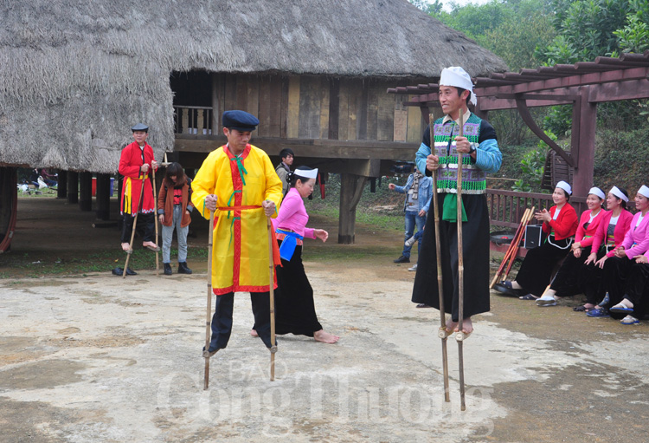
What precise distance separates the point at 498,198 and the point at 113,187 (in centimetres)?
2357

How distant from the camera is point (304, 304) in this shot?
580cm

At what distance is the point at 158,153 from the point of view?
37.2ft

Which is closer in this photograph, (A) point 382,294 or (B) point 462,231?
(B) point 462,231

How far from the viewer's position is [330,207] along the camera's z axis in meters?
25.1

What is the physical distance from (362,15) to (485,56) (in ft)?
8.80

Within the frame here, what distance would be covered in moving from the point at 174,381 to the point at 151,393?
0.28 m

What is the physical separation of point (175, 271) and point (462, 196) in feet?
21.3

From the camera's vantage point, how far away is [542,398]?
4.49m

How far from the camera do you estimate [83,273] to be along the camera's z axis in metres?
9.85

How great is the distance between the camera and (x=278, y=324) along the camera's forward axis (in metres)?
5.82

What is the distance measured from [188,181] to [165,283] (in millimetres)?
1770

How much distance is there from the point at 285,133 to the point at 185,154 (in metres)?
2.19

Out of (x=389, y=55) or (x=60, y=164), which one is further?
(x=389, y=55)

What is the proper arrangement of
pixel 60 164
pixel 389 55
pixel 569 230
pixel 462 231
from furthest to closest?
pixel 389 55 > pixel 60 164 > pixel 569 230 > pixel 462 231

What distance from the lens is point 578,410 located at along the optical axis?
4262mm

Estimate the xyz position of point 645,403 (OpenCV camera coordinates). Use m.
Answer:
(2.13, 1.21, 4.43)

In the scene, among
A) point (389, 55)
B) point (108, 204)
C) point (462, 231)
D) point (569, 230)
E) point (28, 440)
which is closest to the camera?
point (28, 440)

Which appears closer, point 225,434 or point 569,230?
point 225,434

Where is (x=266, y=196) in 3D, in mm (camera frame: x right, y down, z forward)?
(-418, -182, 4848)

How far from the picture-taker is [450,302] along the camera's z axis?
15.0ft

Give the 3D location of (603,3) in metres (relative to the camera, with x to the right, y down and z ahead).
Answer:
(6.61, -5.16, 15.79)

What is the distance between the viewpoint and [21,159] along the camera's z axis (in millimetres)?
10305
